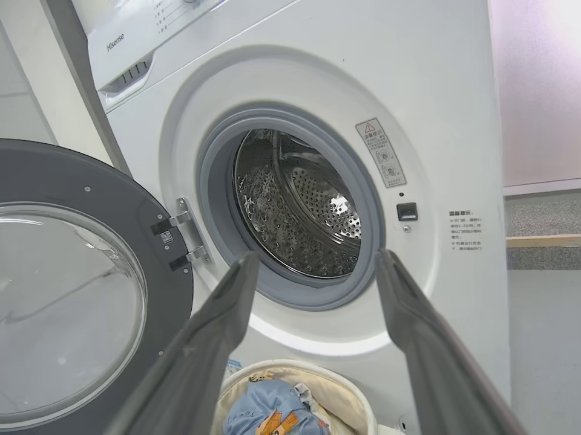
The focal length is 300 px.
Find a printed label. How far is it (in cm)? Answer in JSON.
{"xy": [370, 130], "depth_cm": 32.4}
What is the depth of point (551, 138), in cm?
94.3
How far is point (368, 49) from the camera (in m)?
0.28
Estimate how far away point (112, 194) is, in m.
0.45
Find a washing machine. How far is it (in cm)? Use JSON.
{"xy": [303, 109], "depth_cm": 35.5}
